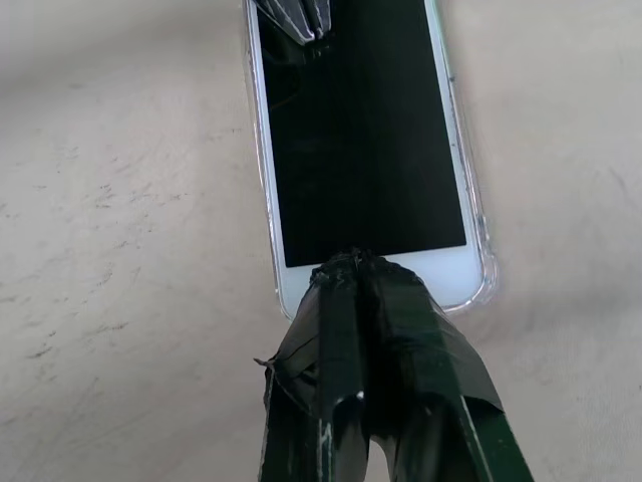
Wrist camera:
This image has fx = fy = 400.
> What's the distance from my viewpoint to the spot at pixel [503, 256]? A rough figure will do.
12 centimeters
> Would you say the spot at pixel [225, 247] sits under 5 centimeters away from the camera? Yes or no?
No
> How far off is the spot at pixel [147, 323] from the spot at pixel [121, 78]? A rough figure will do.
8 centimeters
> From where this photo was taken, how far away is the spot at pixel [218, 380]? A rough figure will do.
11 centimeters
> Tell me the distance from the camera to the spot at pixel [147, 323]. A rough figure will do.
11 centimeters
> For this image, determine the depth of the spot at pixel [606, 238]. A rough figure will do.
11 centimeters
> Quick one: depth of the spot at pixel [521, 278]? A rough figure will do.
11 centimeters
